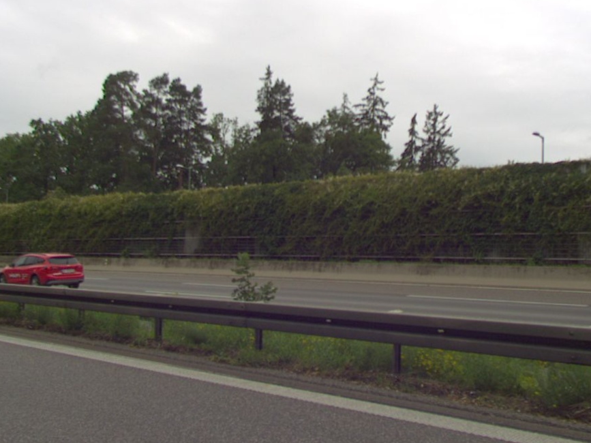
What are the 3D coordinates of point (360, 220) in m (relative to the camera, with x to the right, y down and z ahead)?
(3.19, -0.03, 32.74)

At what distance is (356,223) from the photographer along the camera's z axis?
3306cm

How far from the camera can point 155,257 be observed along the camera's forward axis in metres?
43.5

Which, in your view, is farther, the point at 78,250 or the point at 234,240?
the point at 78,250

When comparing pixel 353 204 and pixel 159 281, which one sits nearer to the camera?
pixel 353 204

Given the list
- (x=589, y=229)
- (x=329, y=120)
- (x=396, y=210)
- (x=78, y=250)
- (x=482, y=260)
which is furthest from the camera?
(x=329, y=120)

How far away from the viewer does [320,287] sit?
99.7ft

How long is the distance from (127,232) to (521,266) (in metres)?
27.1

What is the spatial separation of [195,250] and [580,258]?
2275 centimetres

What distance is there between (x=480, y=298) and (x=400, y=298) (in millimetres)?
2724

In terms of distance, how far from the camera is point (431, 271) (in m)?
28.1

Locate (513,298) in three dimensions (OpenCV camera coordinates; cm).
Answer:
(760, 259, 2346)

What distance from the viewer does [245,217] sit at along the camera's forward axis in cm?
3816

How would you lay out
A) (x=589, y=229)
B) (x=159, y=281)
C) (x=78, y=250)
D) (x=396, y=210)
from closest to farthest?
(x=589, y=229) < (x=396, y=210) < (x=159, y=281) < (x=78, y=250)

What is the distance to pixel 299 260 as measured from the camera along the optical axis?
117 ft

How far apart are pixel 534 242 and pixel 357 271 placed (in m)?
7.74

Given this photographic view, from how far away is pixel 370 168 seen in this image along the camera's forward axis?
74.9 metres

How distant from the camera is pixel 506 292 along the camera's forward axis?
1010 inches

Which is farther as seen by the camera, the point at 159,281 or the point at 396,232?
the point at 159,281

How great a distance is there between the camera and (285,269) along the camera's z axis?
110 ft

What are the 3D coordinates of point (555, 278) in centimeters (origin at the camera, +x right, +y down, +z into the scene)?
(949, 201, 2458)

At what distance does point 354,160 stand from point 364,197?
43.3 meters

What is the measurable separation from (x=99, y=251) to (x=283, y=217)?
702 inches
